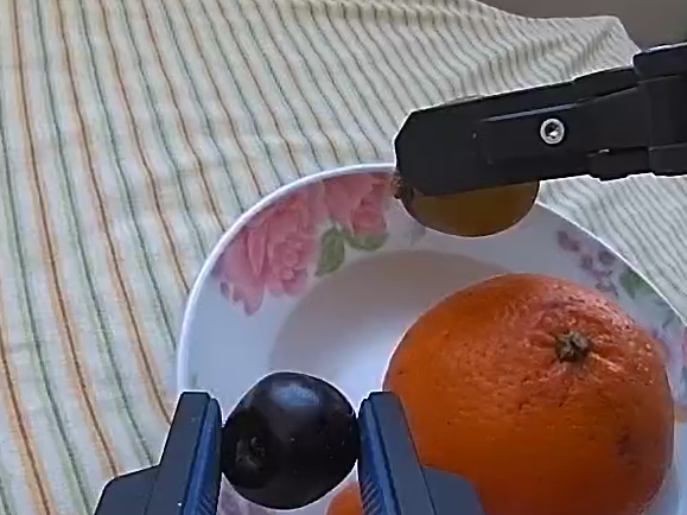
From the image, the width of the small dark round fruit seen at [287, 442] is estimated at 2.0 centimetres.
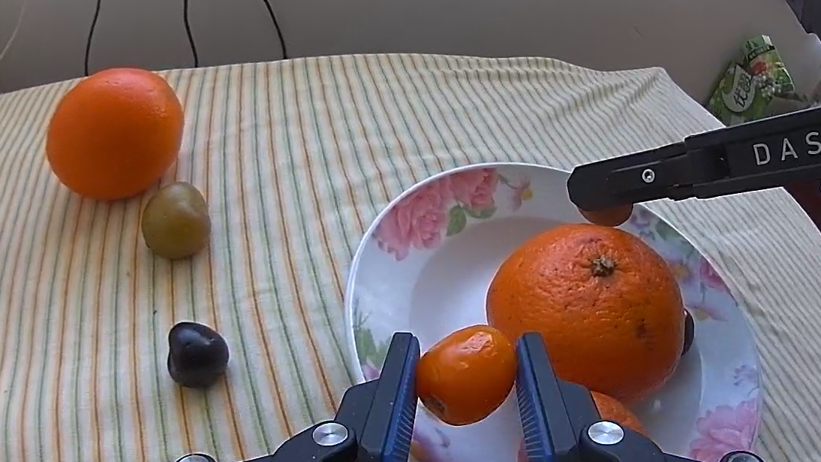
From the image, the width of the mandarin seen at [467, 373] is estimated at 2.5 centimetres.
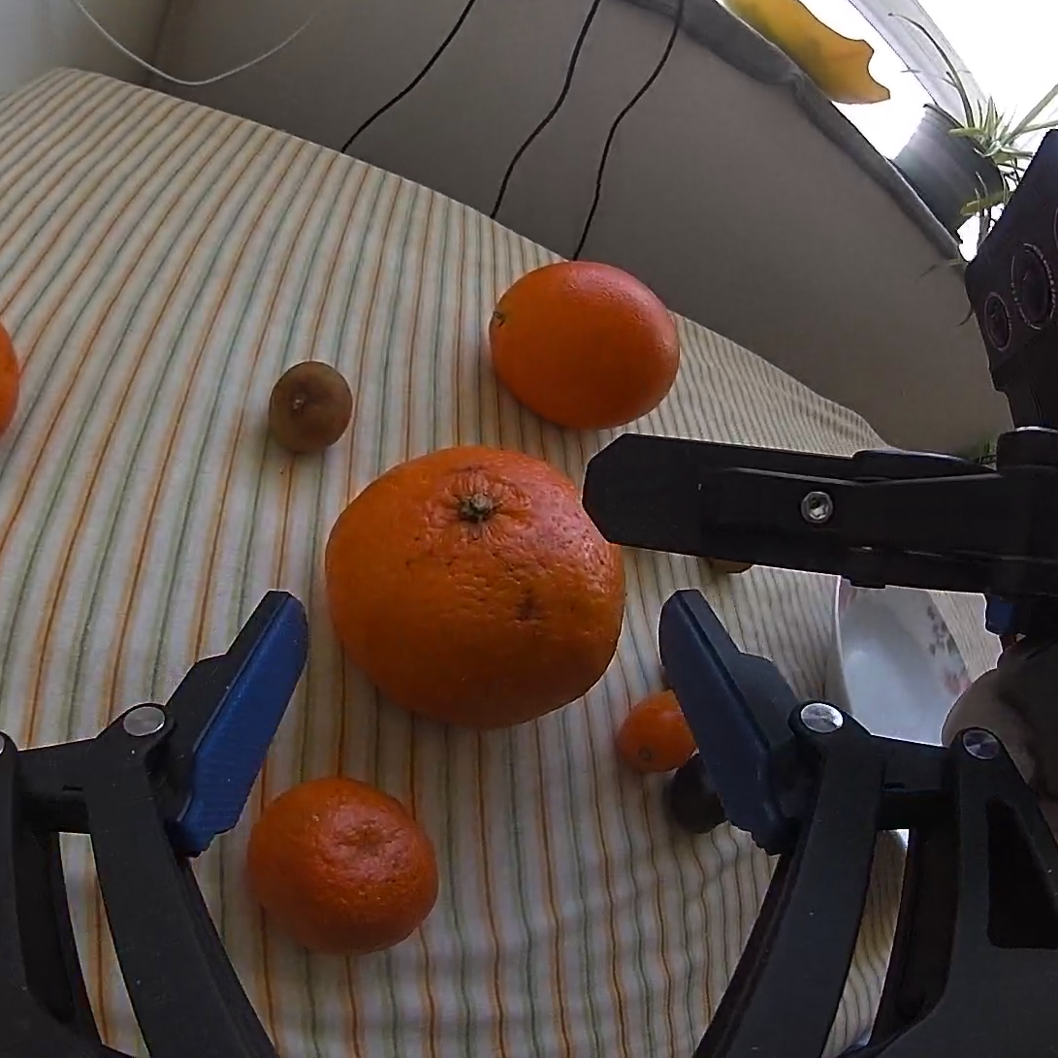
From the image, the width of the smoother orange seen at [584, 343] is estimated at 7.3 centimetres.
